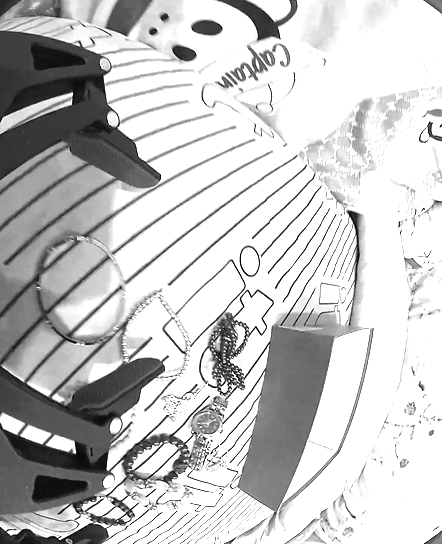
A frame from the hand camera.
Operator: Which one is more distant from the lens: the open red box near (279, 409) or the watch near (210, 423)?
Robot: The open red box
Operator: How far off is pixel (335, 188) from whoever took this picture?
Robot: 12.8 inches
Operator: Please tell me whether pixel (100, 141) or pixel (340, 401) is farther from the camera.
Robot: Pixel (340, 401)
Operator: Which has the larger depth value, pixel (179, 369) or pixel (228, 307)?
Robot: Pixel (228, 307)
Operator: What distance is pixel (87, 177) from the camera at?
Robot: 4.2 inches
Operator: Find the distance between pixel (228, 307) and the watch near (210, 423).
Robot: 3.8 inches
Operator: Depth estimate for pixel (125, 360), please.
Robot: 4.8 inches
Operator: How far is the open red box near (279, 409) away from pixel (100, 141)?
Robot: 9.2 inches
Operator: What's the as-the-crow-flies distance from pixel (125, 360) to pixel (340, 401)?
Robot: 13.0 inches
